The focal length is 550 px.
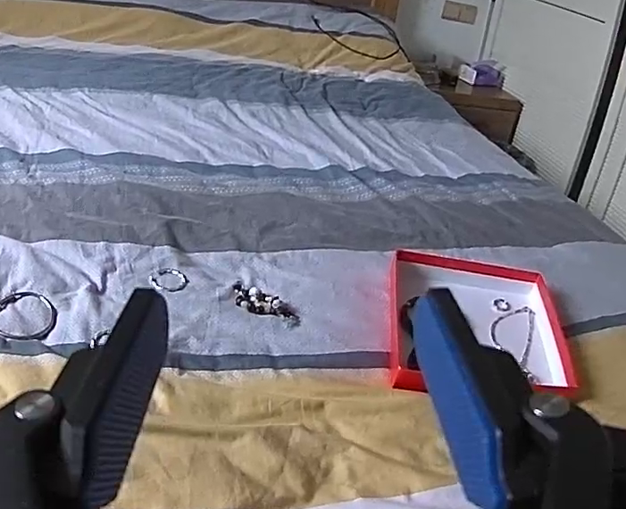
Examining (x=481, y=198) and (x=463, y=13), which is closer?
(x=481, y=198)

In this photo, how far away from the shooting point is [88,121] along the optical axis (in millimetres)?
958

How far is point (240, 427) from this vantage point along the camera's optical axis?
0.469 meters

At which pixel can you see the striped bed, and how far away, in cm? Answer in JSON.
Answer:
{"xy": [122, 126], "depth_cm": 96.0}

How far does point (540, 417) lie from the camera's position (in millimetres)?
79

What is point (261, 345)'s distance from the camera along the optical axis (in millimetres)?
572

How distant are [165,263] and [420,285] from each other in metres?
0.318

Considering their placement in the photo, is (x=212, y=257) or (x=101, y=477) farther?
(x=212, y=257)

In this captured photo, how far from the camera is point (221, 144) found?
0.972m

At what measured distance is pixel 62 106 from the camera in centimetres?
99.8

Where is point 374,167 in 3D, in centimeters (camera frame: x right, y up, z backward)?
(11.4, 15.9, -99.8)

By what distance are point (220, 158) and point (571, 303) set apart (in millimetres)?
611

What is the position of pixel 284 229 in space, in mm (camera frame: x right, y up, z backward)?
(-40, 35, -765)

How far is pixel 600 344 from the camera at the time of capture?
0.635m

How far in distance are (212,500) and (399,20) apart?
2153mm

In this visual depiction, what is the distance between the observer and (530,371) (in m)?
0.595

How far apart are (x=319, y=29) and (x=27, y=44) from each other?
0.937 meters

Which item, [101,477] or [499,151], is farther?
[499,151]
